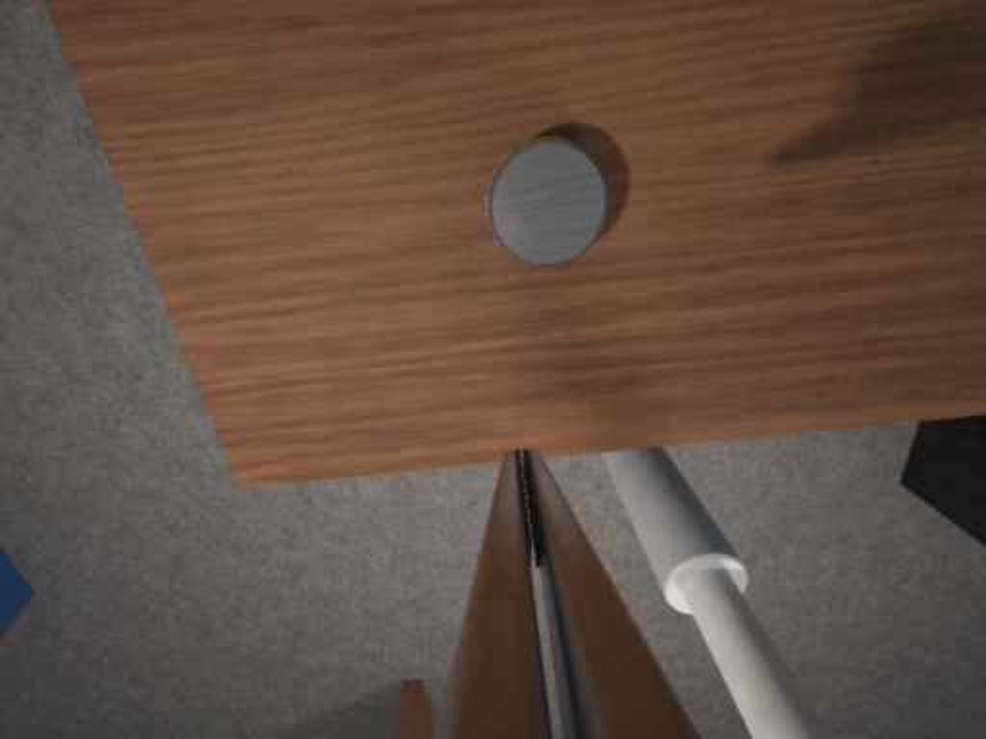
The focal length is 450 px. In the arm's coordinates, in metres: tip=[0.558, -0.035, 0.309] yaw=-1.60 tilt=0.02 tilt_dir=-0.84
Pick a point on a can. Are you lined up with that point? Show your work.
Can: pixel (547, 203)
Going straight down, the gripper lands at: (492, 278)
Gap right in the picture ≈ 0.037 m
Gap up in the picture ≈ 0.058 m
Picture right, in the arm's axes = (cos(yaw), sin(yaw)) = (cos(-1.60), sin(-1.60)) = (-0.029, -1.000)
Picture up, in the arm's axes = (-sin(yaw), cos(yaw)) = (1.000, -0.029)
Move = gap right * picture right + gap up * picture up = 0.037 * (-0.029, -1.000) + 0.058 * (1.000, -0.029) = (0.057, -0.039) m
Goal = tip + move = (0.558, -0.035) + (0.057, -0.039) = (0.615, -0.074) m
Distance to move = sqrt(0.057^2 + (-0.039)^2) = 0.069 m
Lined up (within 0.02 m)? 0.069 >= 0.02, so no
